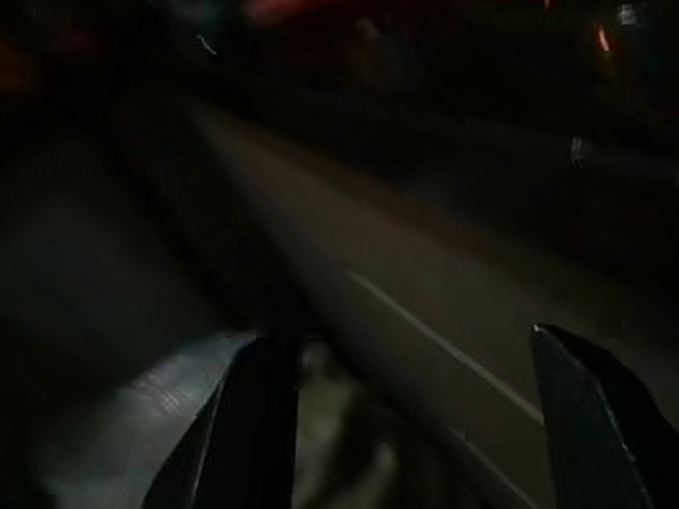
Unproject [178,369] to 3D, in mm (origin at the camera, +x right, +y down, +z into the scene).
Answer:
(-213, 152, 887)

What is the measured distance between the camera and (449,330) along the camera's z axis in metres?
0.438

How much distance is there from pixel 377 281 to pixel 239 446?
0.456 m

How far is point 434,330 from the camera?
1.557 feet

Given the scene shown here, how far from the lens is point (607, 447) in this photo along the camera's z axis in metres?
0.080

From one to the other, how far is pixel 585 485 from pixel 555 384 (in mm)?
19

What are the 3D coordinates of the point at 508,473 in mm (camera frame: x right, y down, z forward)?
(156, 202, 606)

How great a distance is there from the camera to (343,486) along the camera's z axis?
30.41 inches

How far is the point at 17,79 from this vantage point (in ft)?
3.012

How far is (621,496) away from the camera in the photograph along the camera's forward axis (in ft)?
0.243

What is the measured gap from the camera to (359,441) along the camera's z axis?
81.7cm

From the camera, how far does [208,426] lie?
0.082 meters

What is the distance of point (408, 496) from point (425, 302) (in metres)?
0.448

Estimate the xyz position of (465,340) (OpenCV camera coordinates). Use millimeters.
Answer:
(81, 54, 420)

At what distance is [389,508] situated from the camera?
30.54 inches
